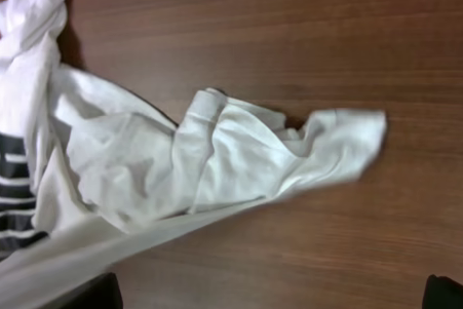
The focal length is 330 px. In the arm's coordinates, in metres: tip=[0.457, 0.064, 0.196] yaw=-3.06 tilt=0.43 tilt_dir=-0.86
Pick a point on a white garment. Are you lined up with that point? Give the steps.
White garment: pixel (93, 180)
Where the gripper would land: (341, 189)
Gap right in the image ≈ -0.273 m
Gap up in the image ≈ -0.004 m
Image right, in the arm's axes = (cos(yaw), sin(yaw)) = (cos(-3.06), sin(-3.06)) = (-0.997, -0.082)
Image up, in the arm's axes = (-sin(yaw), cos(yaw)) = (0.082, -0.997)
Move = gap right × image right + gap up × image up = -0.273 × (-0.997, -0.082) + (-0.004) × (0.082, -0.997) = (0.272, 0.026) m
Goal = tip + move = (0.457, 0.064) + (0.272, 0.026) = (0.729, 0.090) m
Length of the move = √(0.272² + 0.026²) = 0.273 m
Lined up (within 0.02 m)? 0.273 ≥ 0.02, so no
